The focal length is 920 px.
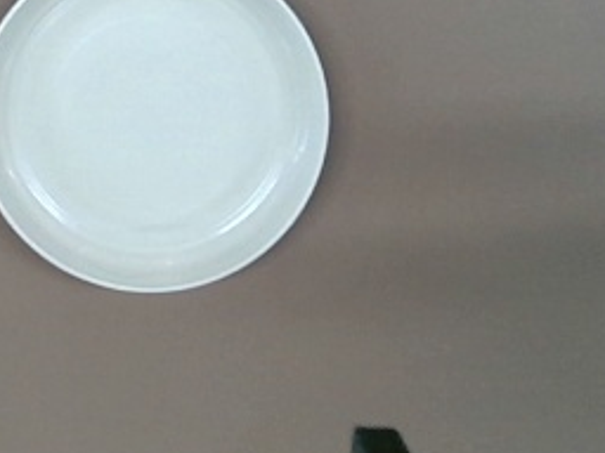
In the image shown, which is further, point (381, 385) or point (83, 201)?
point (381, 385)

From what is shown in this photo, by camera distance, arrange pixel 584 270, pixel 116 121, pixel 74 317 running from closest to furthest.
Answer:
pixel 116 121
pixel 74 317
pixel 584 270

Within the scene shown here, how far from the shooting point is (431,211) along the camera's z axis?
56.6 cm

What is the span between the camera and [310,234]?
559 mm

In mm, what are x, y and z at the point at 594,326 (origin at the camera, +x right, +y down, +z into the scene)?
(174, 59, 604)

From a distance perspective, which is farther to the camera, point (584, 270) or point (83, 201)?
point (584, 270)

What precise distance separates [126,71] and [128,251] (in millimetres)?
106

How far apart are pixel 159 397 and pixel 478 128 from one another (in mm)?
252

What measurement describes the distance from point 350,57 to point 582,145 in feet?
0.485

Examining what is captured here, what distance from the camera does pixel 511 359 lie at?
1.975 ft

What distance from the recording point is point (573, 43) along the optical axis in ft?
1.803

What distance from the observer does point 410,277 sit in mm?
576

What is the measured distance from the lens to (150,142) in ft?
1.716

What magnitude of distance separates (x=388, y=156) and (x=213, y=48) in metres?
0.123

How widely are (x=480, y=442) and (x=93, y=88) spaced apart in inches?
12.92

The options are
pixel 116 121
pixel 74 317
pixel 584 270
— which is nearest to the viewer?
pixel 116 121

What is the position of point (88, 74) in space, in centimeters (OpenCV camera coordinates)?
(-12.1, -8.6, 50.5)

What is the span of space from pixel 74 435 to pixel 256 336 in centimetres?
13.1

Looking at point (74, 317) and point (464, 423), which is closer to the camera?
point (74, 317)

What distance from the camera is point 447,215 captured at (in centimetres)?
56.9

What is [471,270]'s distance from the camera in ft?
1.906

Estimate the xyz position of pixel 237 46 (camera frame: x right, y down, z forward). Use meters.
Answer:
(-0.037, -0.102, 0.512)

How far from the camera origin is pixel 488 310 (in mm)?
590
